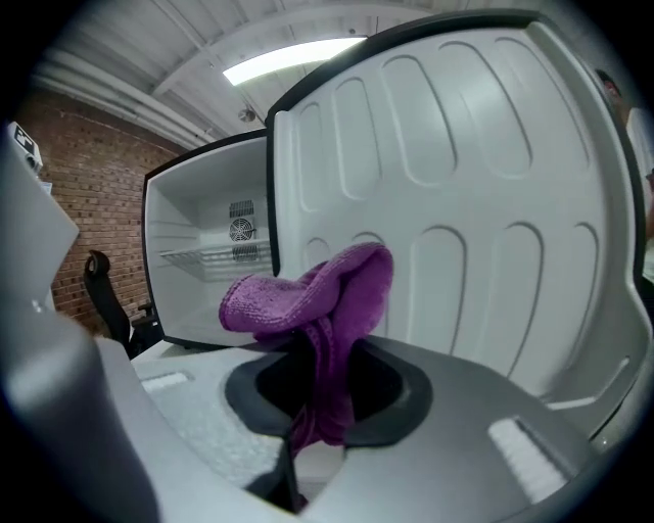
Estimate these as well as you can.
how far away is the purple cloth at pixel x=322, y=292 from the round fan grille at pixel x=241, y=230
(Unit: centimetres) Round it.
Close to 44 centimetres.
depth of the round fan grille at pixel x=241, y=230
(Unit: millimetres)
Its depth is about 421 millimetres.
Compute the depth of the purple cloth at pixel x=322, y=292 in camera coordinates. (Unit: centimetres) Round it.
Estimated at 8 centimetres.
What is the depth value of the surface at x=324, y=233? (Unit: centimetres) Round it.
Depth: 15 centimetres.
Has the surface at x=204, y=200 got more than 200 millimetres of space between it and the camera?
yes
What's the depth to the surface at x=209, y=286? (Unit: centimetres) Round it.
Close to 45 centimetres.
